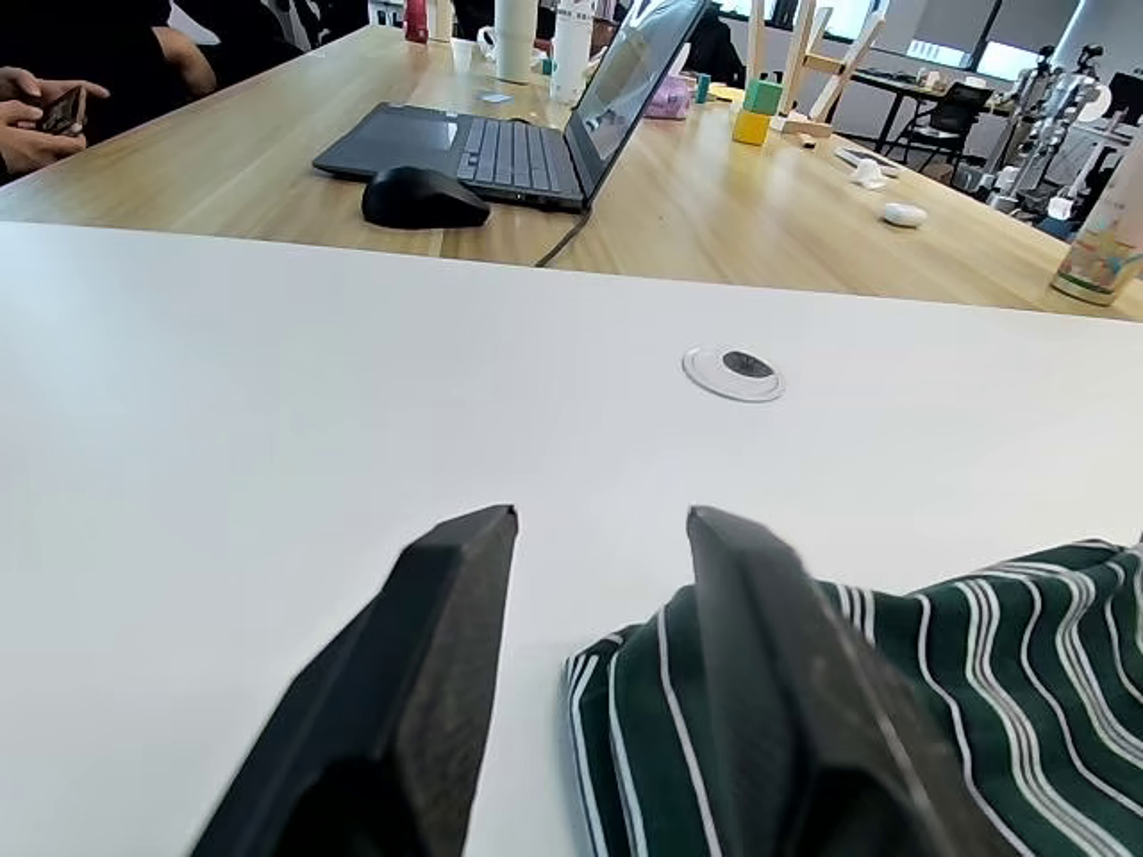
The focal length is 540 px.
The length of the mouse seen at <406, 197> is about 0.088 m.
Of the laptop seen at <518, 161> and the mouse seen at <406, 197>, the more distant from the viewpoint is the laptop.
